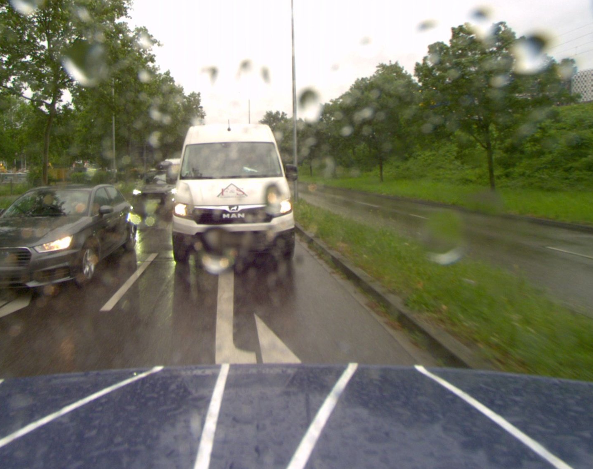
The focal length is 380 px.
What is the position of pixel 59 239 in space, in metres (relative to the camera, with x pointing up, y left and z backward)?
(-0.10, 3.14, -4.56)

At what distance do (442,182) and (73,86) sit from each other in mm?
25669

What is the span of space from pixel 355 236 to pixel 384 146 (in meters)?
26.9

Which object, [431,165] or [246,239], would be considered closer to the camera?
[246,239]

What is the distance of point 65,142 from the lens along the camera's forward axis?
752 inches

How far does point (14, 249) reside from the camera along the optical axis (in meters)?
4.27

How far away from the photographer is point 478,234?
11.2 metres

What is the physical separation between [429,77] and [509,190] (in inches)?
280

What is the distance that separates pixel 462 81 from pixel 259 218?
53.8 feet

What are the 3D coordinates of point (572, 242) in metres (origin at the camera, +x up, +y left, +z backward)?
(-0.07, -7.86, -13.06)

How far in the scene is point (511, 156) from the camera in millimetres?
19586

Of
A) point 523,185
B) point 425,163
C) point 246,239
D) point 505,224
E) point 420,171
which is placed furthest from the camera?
point 425,163

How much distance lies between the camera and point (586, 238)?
12138mm

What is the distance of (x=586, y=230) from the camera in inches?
469

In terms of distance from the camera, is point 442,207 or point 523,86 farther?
point 523,86

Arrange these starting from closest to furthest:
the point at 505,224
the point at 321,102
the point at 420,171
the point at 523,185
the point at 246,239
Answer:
1. the point at 246,239
2. the point at 505,224
3. the point at 523,185
4. the point at 420,171
5. the point at 321,102

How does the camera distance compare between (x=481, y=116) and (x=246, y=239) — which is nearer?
(x=246, y=239)

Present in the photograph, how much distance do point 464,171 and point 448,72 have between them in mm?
13943

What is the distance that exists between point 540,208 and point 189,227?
1300cm

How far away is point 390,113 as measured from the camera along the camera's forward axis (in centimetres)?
3278

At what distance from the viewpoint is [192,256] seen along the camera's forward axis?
5.45m

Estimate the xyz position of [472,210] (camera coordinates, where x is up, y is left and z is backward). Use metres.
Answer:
(1.09, -6.71, -16.56)

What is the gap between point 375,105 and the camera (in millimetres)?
31806
